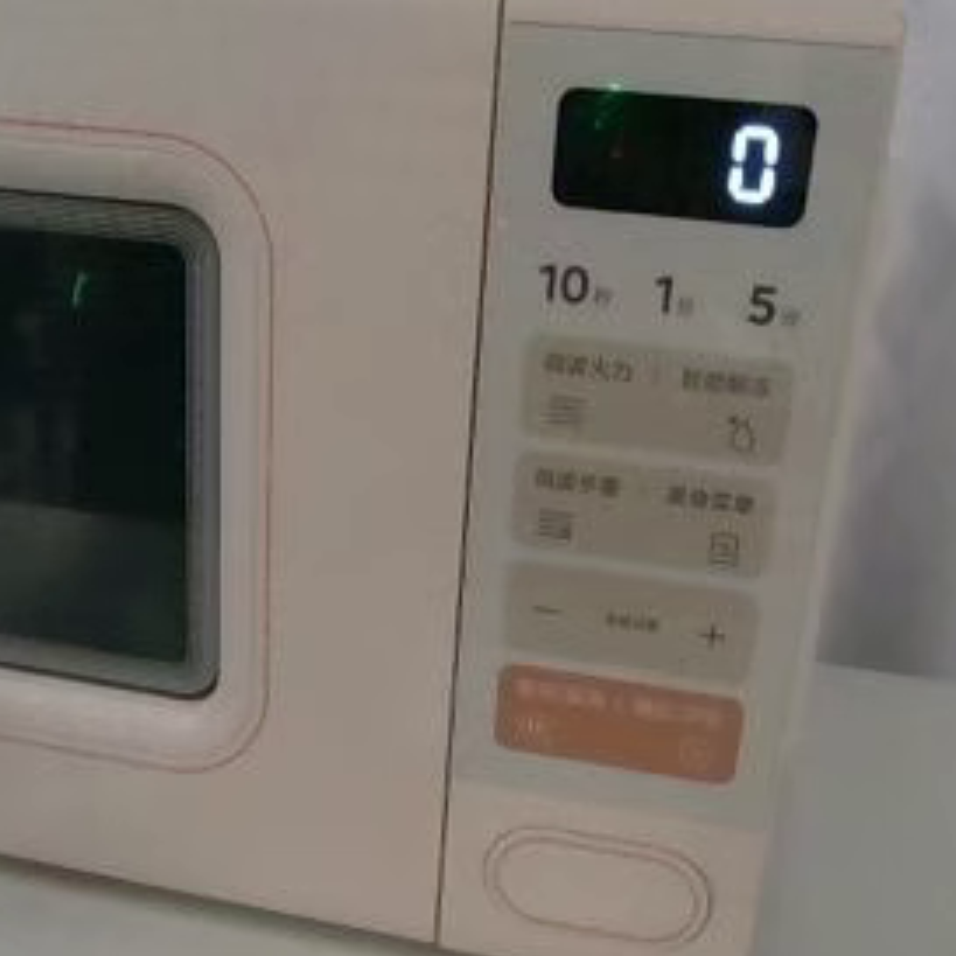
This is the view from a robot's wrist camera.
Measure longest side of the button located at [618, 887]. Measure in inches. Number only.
2.2
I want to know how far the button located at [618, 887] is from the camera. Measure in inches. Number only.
13.7
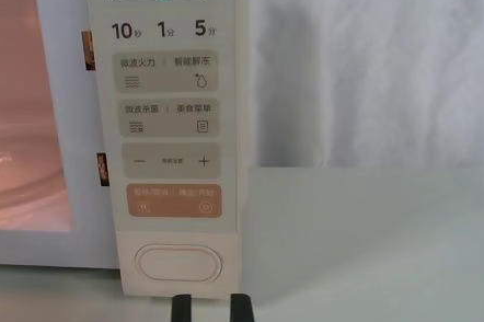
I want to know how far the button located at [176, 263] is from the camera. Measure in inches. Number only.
11.2
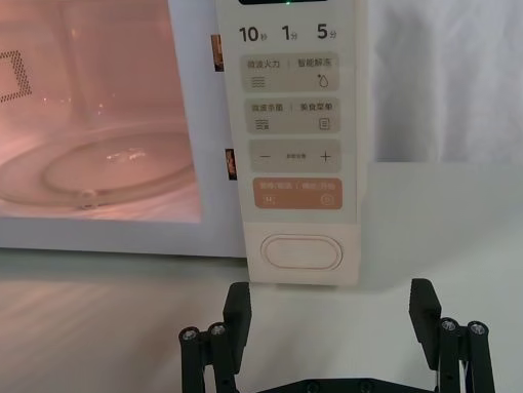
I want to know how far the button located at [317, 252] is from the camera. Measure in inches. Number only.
11.2
